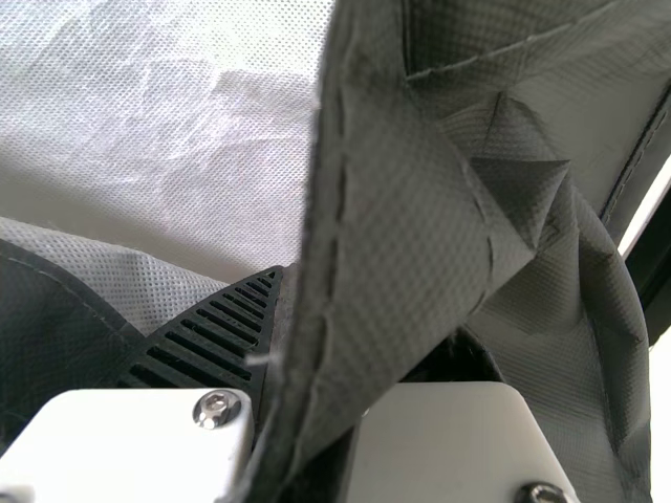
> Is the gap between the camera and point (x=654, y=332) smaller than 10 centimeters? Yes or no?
No.
